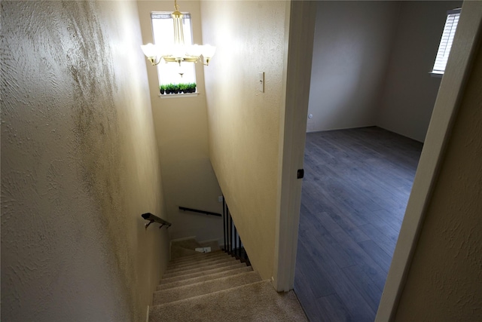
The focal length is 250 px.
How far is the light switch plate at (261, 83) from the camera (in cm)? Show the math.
Edge pixels: (261, 72), (261, 92)
Real size ≈ 13.8 cm
Size in the image = 92 - 72 = 20 px
Distance = focal length * real size / size in the image = 250 * 13.8 / 20 = 172.5 cm
